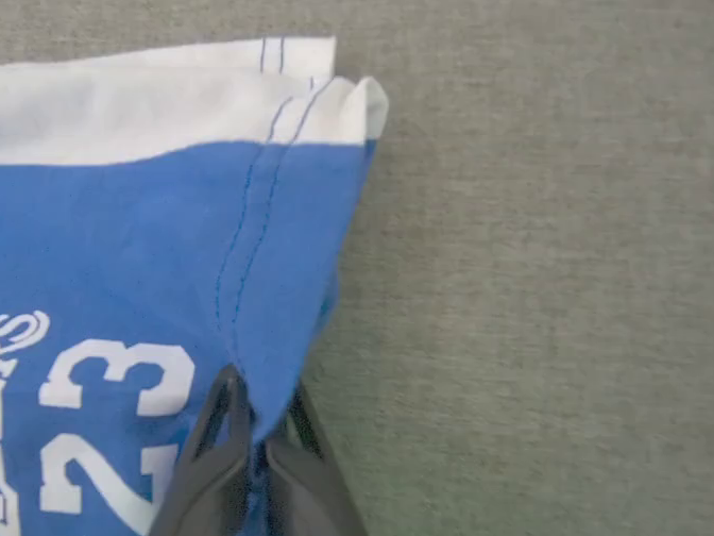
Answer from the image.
How far away from the viewer does the point at [615, 74] sit (cm)? Round it. Don't use digits.
fifteen centimetres
i need the depth for the point at [393, 524]
I need it in cm. Round it. Don't use digits.
twelve centimetres
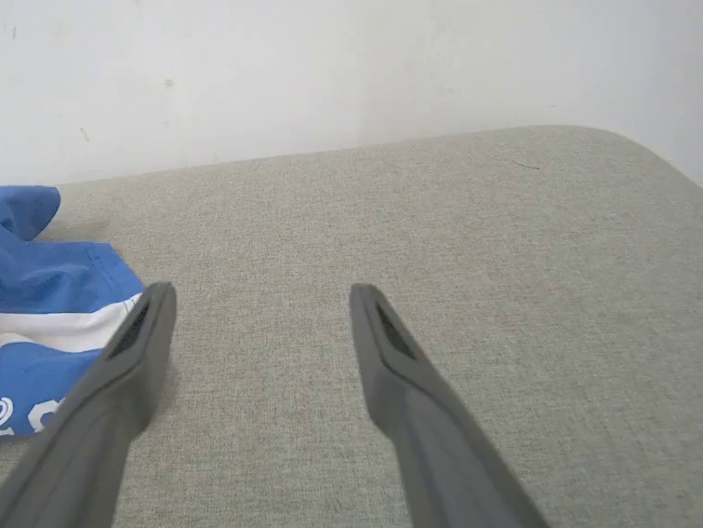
How far away from the viewer does the point at [691, 506] sit (cm)? Round it. Don't use digits.
twenty centimetres
i need the depth for the point at [690, 439]
I need it in cm. Round it. Don't use digits.
twenty-two centimetres
